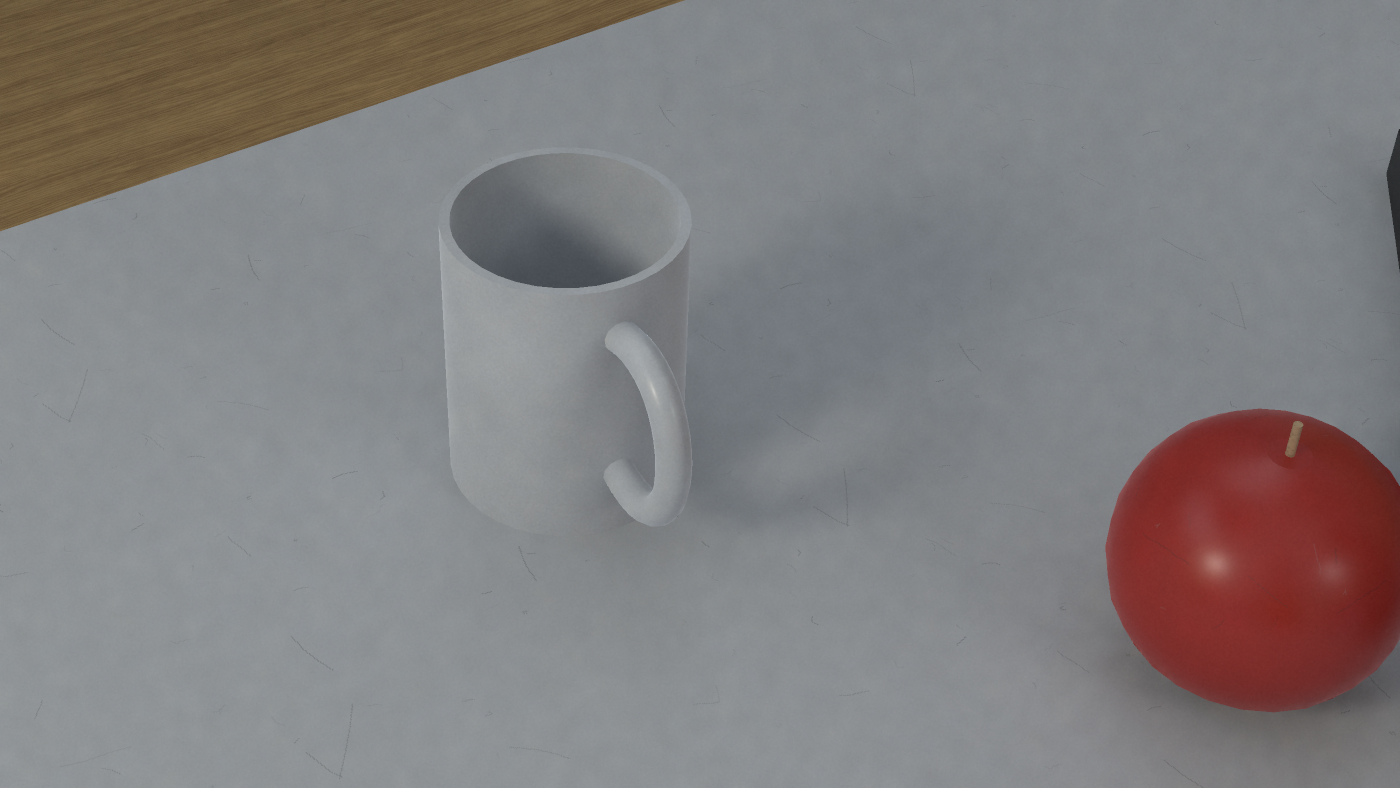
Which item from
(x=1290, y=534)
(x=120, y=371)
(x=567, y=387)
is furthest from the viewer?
(x=120, y=371)

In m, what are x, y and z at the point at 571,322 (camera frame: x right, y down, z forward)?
(-0.034, -0.019, 0.594)

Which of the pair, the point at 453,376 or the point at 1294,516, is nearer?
the point at 1294,516

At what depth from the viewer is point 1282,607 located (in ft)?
1.817

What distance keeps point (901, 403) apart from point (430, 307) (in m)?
0.158

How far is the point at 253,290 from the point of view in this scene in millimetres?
729

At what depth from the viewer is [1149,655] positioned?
0.585m

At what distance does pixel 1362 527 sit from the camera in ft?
1.831

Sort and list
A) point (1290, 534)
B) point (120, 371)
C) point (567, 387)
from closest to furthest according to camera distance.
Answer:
point (1290, 534), point (567, 387), point (120, 371)

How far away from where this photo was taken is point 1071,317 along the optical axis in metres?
0.733

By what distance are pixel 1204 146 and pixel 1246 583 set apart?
0.298 m

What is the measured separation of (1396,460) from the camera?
683 mm

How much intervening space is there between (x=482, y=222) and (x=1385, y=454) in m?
0.287

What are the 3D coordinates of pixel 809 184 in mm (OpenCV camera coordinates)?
(39, -74, 786)

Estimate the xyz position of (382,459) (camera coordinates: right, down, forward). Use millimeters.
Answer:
(-96, 20, 667)

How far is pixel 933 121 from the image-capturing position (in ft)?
2.692

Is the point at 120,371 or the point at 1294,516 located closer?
the point at 1294,516

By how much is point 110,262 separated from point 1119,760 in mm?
371

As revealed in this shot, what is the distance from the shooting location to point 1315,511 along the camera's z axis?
0.557 m

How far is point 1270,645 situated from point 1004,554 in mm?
105

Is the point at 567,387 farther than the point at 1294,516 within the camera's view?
Yes

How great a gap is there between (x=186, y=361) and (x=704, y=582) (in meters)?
0.188

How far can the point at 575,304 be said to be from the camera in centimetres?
59.0
